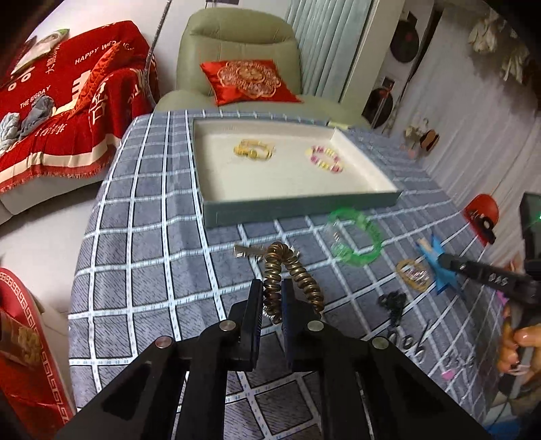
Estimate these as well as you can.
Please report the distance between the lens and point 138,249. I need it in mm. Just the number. 169
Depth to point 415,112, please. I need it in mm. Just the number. 1680
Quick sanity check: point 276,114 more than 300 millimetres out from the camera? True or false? true
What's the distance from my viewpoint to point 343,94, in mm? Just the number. 1095
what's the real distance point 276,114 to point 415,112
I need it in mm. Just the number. 2295
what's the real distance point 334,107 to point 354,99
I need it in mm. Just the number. 427
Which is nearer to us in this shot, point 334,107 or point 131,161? point 131,161
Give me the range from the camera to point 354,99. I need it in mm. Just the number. 1144
